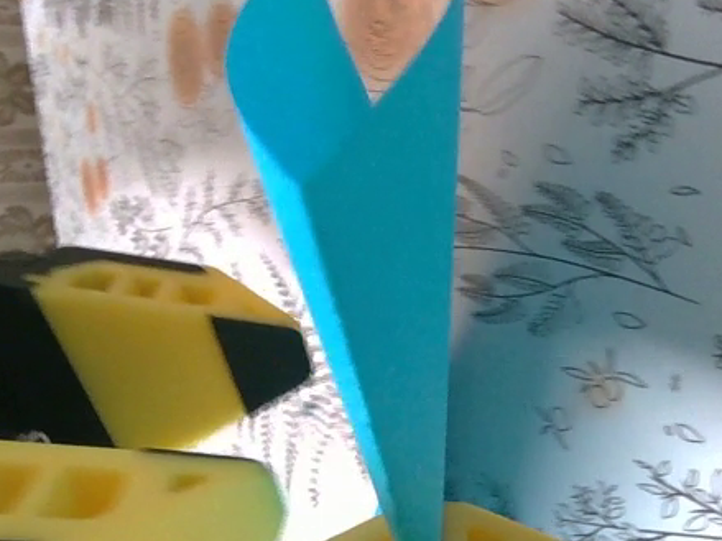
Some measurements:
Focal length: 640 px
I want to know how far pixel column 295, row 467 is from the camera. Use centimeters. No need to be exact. 26 cm
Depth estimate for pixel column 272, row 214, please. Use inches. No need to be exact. 10 in
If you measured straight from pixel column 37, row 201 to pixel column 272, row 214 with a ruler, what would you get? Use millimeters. 488 mm
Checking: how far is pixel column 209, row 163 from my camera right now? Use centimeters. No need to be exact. 29 cm
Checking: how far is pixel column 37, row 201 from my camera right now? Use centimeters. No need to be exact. 64 cm
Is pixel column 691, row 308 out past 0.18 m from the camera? no
